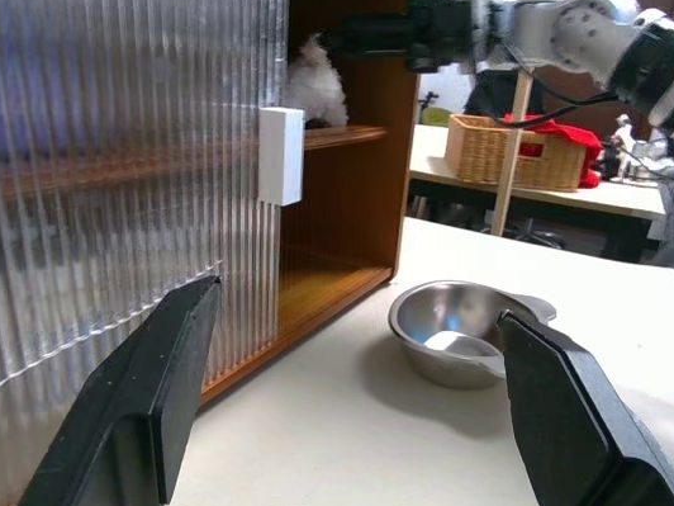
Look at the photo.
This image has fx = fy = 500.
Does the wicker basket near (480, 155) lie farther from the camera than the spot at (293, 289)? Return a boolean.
true

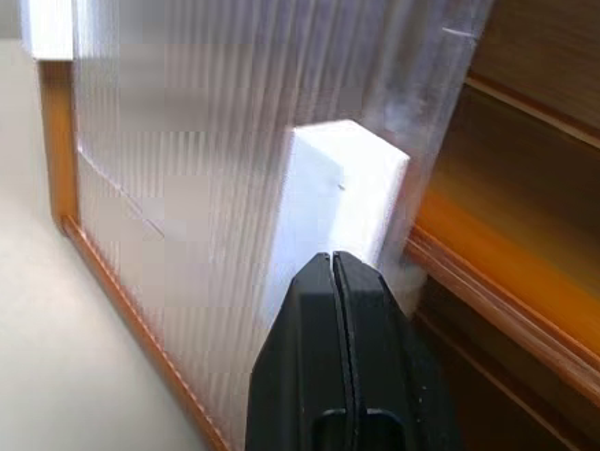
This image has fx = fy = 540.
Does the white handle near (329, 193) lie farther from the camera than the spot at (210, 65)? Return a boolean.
false

